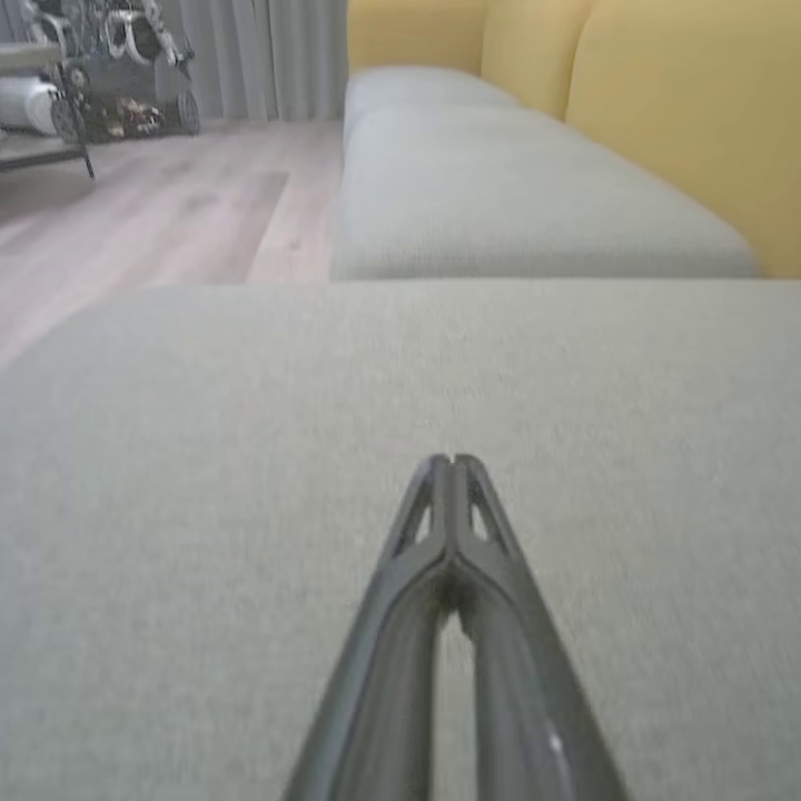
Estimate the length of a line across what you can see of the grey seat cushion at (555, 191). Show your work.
Actual span ≈ 52.6 cm
Edges: (340, 193), (678, 191)
Span in the image = √((678 − 340)² + (193 − 191)²) = 338 px
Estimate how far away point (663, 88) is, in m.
1.00
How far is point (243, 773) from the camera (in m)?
0.17
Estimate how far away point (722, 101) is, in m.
0.84
